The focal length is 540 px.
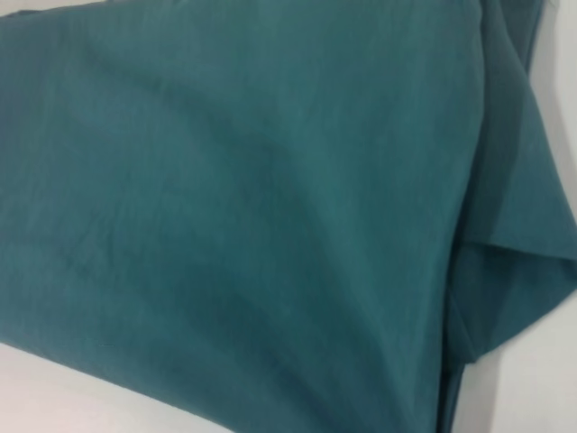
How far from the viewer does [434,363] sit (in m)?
0.224

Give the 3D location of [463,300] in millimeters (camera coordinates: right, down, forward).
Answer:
(72, 35, 232)

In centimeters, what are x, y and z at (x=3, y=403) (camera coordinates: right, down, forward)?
(-16.2, 10.3, 30.6)

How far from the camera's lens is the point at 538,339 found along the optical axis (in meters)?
0.222

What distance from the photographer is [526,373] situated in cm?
21.9

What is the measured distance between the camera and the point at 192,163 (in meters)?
0.285

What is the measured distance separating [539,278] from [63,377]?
244 mm

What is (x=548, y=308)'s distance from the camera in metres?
0.224

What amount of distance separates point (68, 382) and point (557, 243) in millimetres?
251

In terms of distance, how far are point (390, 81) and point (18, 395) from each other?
26.1 centimetres

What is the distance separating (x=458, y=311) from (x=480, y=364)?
0.075 ft

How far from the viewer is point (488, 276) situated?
234 mm

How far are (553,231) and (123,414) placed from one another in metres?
0.218

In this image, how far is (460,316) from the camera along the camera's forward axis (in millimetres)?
230

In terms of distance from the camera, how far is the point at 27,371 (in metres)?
0.309

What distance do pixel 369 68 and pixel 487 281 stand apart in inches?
4.57

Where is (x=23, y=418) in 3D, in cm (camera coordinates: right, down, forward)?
(-14.6, 10.8, 29.7)

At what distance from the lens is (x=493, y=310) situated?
230mm
